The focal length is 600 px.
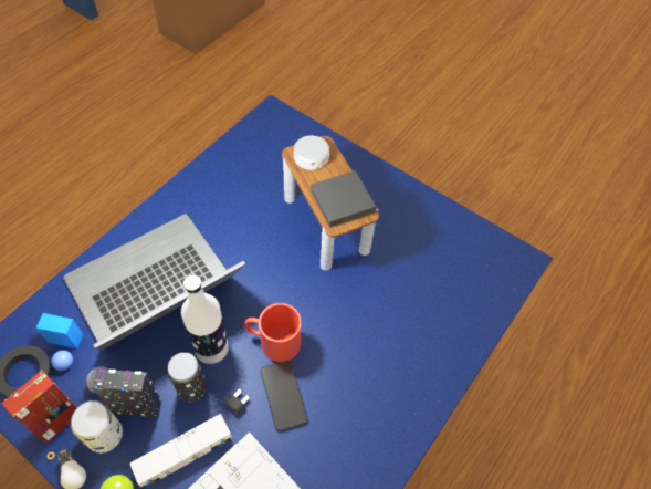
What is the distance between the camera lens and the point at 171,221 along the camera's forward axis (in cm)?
152.6

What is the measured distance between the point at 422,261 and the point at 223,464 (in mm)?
667

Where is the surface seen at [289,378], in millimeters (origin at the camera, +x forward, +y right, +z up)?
(1318, -81, -293)

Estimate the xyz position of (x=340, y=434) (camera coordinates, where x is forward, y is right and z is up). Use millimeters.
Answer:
(1267, 31, -396)

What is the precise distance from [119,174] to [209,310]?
1.480 m

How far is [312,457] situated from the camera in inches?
48.77

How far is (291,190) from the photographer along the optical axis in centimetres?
154.7

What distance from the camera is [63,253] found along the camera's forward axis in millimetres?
2233

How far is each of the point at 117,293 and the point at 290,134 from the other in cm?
66.1

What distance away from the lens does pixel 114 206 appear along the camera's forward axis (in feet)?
7.746

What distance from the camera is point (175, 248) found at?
1484 millimetres

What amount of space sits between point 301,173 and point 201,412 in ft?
1.915

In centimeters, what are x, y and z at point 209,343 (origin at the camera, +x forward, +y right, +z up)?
(125.0, -24.3, -20.6)

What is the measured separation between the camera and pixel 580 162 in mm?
2583

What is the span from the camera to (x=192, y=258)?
1.470 metres

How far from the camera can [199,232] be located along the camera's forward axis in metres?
1.511

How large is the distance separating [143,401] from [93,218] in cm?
133.7
